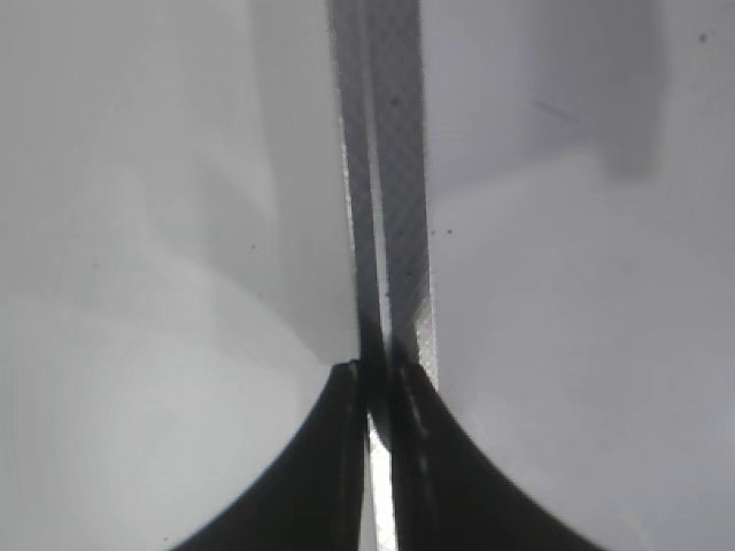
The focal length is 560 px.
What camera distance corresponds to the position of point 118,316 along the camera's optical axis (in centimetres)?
15.9

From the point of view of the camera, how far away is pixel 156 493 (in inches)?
6.89

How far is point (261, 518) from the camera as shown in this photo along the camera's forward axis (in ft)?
0.218

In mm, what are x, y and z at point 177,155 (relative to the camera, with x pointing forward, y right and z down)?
(146, -49, -26)

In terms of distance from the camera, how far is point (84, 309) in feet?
0.519

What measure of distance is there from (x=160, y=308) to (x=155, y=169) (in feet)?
0.127

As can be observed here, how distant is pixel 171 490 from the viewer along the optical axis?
0.175 m

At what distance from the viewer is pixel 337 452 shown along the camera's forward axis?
0.272ft

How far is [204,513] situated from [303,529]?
0.131 meters

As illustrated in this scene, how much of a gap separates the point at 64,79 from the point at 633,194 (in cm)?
14.6

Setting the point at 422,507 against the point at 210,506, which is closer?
the point at 422,507

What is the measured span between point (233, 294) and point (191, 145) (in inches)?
1.64

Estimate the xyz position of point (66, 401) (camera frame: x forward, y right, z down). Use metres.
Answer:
(0.166, -0.088, 0.042)

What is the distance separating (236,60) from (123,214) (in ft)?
0.165

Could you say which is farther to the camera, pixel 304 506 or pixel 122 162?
pixel 122 162

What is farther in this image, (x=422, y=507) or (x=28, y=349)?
(x=28, y=349)

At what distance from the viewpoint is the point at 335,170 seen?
0.481 ft

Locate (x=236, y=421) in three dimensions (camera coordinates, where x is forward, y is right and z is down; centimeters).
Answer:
(16.8, -3.9, 4.9)

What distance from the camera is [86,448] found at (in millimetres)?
171

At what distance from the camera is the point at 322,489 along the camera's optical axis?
2.89 inches
